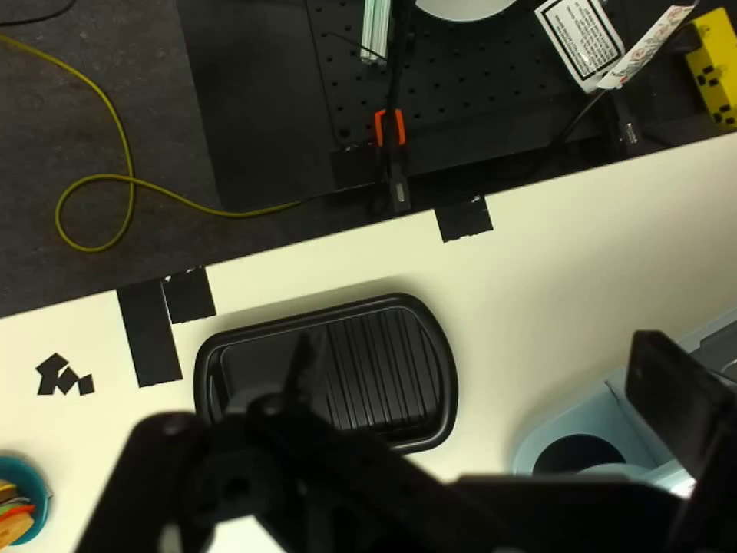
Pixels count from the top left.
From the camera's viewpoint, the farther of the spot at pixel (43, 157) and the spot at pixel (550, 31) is the spot at pixel (43, 157).
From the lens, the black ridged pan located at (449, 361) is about 55 cm away.
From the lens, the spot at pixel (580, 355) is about 55 cm away.
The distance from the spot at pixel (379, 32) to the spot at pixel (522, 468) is 49 cm.
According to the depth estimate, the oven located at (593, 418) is 54 cm from the camera.
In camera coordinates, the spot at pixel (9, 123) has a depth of 148 cm.
